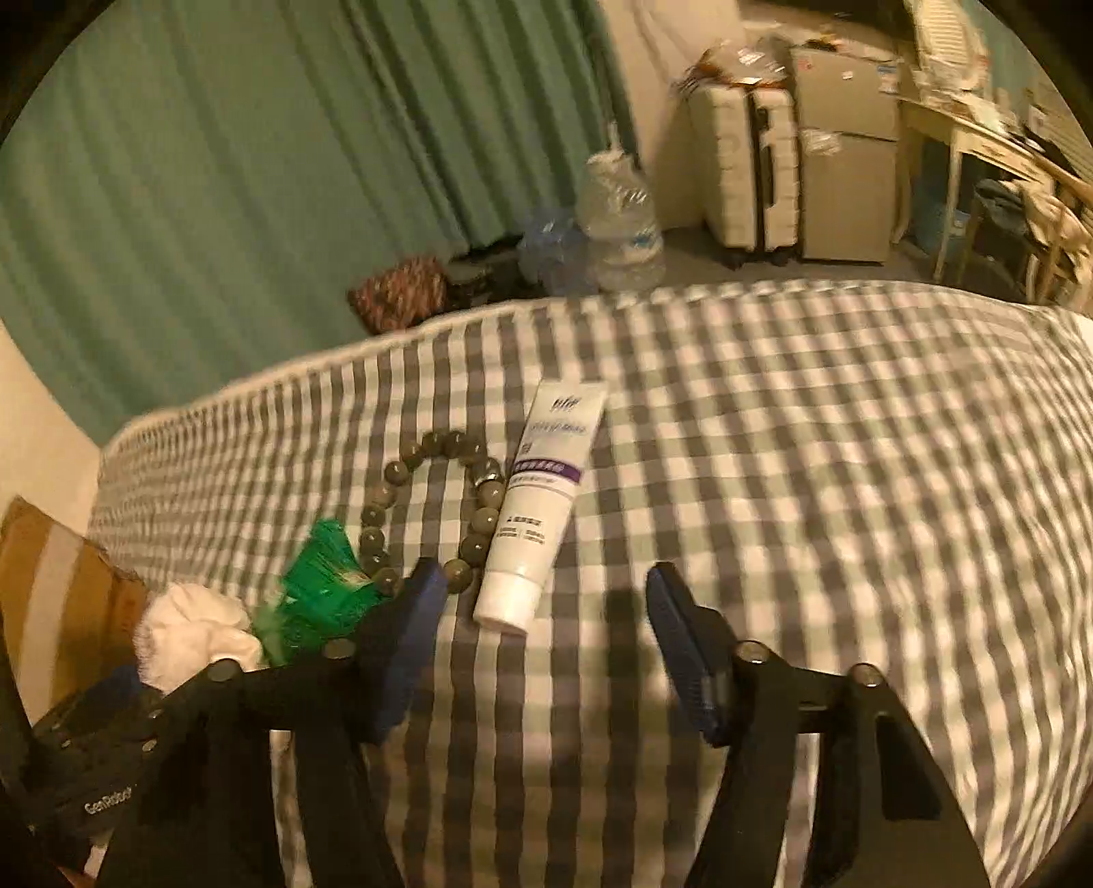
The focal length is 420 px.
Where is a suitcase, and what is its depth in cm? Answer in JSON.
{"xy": [752, 171], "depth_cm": 93.0}
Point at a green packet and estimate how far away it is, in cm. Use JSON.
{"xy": [322, 587], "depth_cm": 14.1}
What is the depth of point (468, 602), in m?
0.140
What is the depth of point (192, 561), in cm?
19.6
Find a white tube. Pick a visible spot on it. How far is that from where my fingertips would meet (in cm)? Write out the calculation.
Where the fingertips would meet: pixel (551, 573), depth ≈ 12.9 cm
White tube: pixel (540, 505), depth ≈ 13.8 cm
Ahead = object depth - fingertip depth = 13.8 - 12.9 = 0.9 cm
Right of the fingertips ≈ -0.3 cm
Down from the fingertips ≈ -2.1 cm
Distance = √(ahead² + right² + down²) = √(0.9² + (-0.3)² + (-2.1)²) = 2.3 cm
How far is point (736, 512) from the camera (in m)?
0.131
